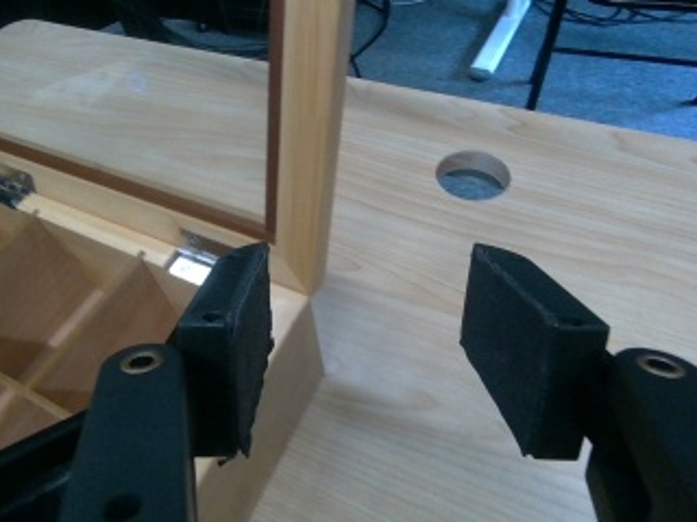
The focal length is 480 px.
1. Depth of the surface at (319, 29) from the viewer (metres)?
0.143 m
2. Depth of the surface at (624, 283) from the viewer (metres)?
0.273 m
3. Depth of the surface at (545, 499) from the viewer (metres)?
0.208 m
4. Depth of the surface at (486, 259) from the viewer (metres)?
0.094 m
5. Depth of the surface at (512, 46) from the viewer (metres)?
1.522 m
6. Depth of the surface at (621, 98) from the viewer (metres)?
1.323 m
